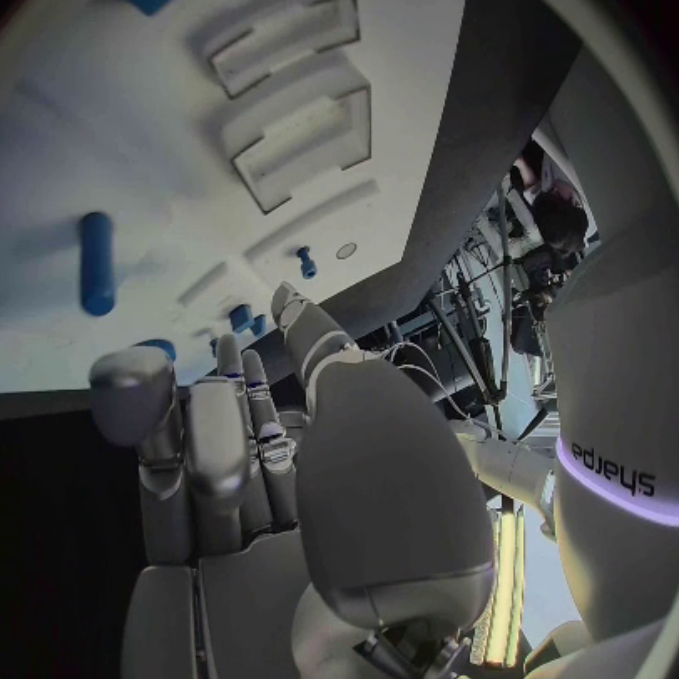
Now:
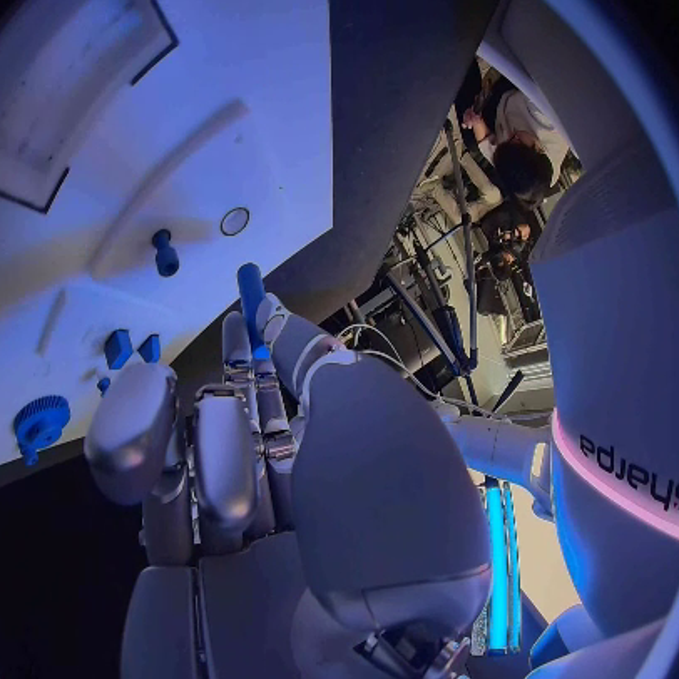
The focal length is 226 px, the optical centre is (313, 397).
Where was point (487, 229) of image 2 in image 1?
[529, 268]
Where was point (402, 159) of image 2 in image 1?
[458, 218]
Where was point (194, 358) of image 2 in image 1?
[271, 343]
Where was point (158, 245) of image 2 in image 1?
[302, 256]
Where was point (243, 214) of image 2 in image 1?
[352, 247]
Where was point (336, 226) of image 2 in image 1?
[403, 260]
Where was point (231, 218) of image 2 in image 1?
[345, 249]
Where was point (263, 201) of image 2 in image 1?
[366, 241]
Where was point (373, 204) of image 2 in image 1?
[432, 247]
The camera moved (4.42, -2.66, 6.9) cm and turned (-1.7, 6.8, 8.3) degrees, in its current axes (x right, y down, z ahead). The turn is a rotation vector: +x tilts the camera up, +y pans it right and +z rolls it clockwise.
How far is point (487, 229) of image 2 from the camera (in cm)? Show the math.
In image 1: (529, 268)
Lens distortion: too large to triangulate
Depth: about 190.4 cm
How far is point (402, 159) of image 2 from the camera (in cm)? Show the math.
In image 1: (458, 218)
Lens distortion: too large to triangulate
Depth: about 16.9 cm
